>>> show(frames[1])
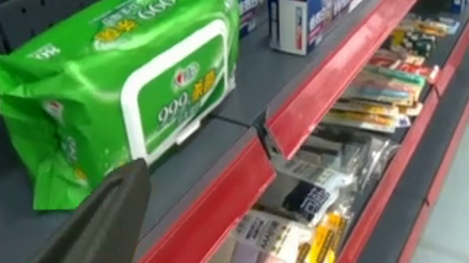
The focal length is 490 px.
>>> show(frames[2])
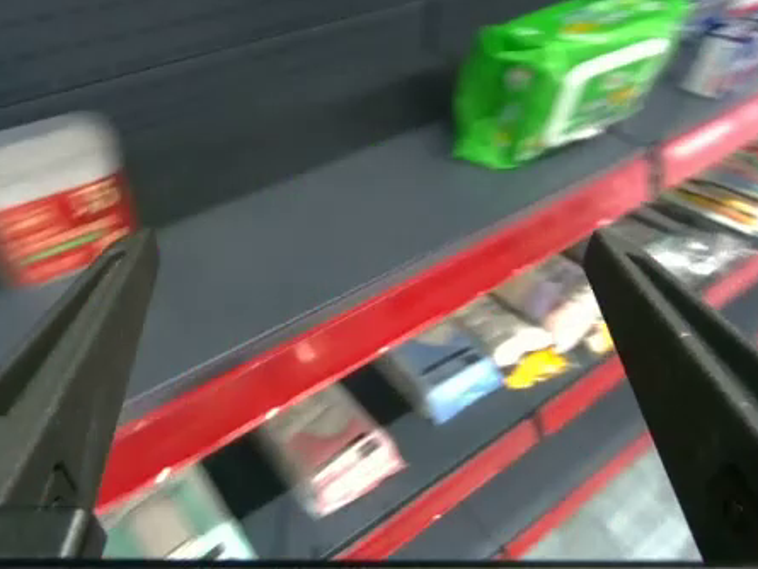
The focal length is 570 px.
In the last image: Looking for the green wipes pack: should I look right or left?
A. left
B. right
B.
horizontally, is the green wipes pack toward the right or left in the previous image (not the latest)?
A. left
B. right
A.
